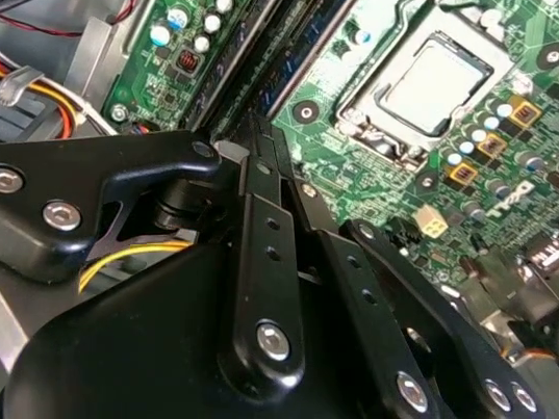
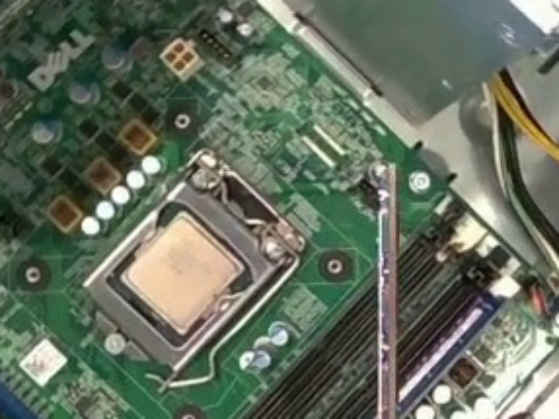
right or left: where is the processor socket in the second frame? left
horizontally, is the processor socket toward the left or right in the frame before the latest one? right
